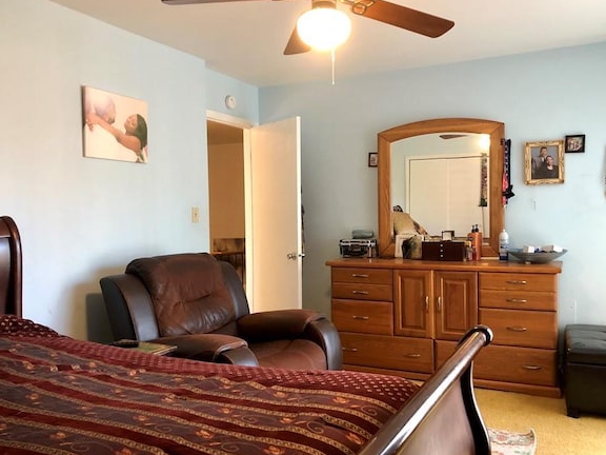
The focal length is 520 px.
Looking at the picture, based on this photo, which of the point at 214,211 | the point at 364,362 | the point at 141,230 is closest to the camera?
the point at 141,230

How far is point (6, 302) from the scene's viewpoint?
243 cm

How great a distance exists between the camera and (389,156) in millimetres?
4250

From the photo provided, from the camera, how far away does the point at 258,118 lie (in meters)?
4.76

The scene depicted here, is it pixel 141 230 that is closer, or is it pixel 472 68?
pixel 141 230

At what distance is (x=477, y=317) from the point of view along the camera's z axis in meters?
3.56

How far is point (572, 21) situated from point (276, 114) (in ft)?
8.08

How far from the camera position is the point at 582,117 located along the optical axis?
12.1 ft

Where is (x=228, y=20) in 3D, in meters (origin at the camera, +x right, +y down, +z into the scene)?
(-0.43, -1.20, 3.03)

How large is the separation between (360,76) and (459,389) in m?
3.32

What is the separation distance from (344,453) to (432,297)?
280 cm

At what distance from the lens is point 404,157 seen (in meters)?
4.22

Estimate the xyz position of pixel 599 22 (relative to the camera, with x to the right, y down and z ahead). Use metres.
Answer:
(1.80, -1.25, 3.15)

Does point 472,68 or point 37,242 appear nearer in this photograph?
point 37,242

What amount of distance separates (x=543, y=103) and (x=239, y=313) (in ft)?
8.67

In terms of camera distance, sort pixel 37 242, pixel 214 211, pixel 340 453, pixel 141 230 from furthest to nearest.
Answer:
pixel 214 211 → pixel 141 230 → pixel 37 242 → pixel 340 453

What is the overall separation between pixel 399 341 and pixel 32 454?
3.05m

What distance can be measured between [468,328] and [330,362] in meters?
1.18

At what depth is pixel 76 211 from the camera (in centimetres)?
289

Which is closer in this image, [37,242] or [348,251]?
[37,242]

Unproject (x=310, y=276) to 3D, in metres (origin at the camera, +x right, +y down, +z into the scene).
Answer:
(0.07, 0.44, 4.65)

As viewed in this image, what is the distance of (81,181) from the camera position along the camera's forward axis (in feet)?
9.59

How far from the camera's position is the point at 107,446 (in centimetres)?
106
